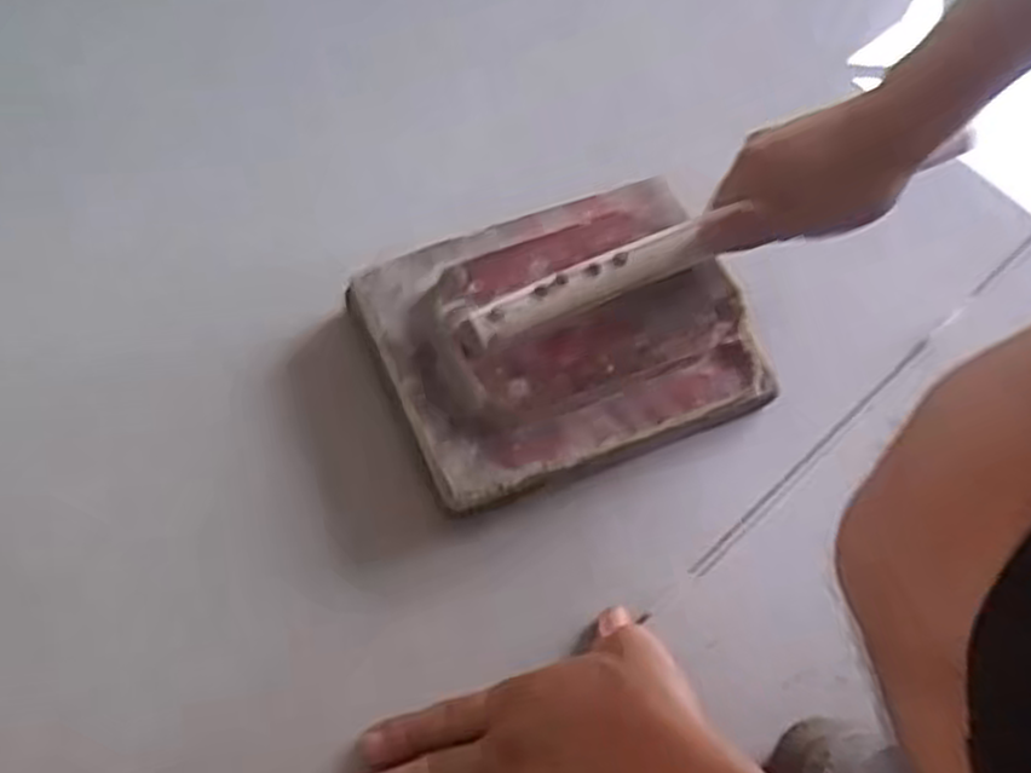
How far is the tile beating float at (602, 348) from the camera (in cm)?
54.4
